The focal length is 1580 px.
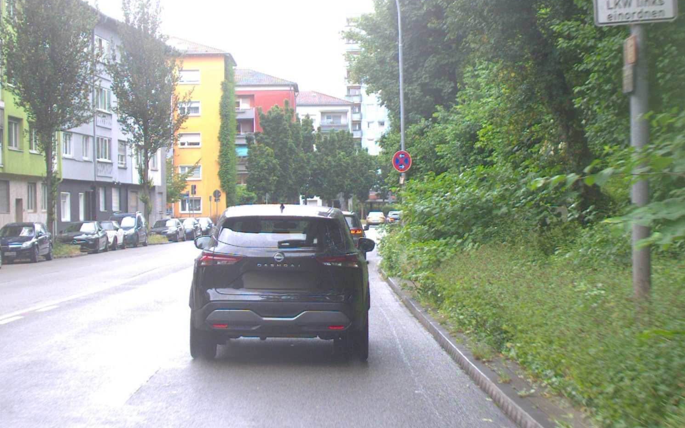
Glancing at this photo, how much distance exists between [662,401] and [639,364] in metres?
0.95

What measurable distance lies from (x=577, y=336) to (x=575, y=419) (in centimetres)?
135

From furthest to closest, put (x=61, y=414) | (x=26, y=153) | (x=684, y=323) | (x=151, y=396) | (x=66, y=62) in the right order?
(x=26, y=153), (x=66, y=62), (x=151, y=396), (x=61, y=414), (x=684, y=323)

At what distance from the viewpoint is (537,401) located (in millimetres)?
12027

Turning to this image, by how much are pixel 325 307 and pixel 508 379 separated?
2.16 m

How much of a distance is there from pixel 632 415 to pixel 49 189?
70631 millimetres

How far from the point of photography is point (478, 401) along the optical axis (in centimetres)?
1325

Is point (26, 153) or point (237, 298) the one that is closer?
point (237, 298)

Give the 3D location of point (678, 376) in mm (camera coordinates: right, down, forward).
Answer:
(2017, 969, 9511)

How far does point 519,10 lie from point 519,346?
33.7 feet

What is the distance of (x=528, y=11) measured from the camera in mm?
26343

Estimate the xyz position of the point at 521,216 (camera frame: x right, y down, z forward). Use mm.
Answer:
(2788, 45, 24645)

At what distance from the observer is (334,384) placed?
14.6 m

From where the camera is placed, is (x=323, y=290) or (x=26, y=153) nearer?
(x=323, y=290)

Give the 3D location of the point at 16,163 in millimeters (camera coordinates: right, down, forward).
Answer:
(-14531, -2257, 70084)

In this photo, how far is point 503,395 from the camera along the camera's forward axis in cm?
1302

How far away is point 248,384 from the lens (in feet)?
47.2

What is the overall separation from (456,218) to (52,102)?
40407mm

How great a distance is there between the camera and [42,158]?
2929 inches

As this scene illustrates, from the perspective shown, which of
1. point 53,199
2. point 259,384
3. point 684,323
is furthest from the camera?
point 53,199

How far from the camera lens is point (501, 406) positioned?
12834 millimetres

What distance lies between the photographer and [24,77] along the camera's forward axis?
6357cm
